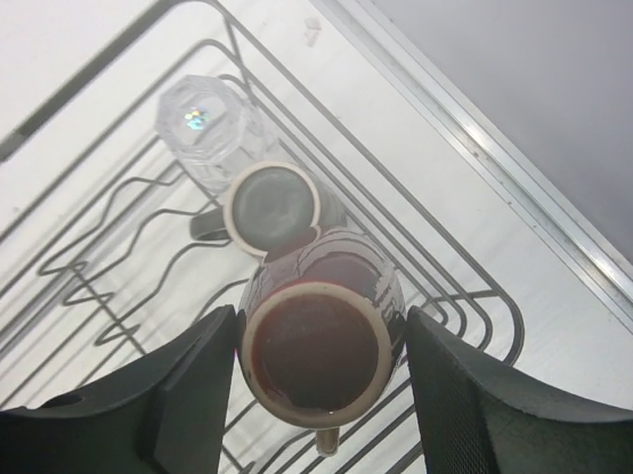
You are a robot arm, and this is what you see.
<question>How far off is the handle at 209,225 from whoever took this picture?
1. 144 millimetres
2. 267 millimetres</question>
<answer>2.</answer>
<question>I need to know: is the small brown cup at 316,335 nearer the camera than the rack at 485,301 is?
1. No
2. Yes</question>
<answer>2.</answer>
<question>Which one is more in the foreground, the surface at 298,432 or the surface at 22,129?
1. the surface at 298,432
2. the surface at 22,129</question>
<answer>2.</answer>
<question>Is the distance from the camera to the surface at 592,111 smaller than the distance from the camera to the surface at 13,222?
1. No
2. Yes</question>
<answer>2.</answer>
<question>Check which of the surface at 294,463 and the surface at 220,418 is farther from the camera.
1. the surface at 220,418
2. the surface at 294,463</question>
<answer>2.</answer>
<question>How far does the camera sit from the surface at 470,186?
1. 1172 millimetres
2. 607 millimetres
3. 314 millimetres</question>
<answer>3.</answer>
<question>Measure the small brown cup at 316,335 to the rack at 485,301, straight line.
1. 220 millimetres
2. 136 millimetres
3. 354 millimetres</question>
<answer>1.</answer>
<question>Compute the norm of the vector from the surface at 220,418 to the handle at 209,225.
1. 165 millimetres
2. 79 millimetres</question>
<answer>1.</answer>
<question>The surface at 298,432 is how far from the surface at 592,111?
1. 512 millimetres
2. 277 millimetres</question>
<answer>2.</answer>
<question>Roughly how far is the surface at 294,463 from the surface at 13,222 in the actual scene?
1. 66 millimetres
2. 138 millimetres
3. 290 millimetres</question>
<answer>3.</answer>
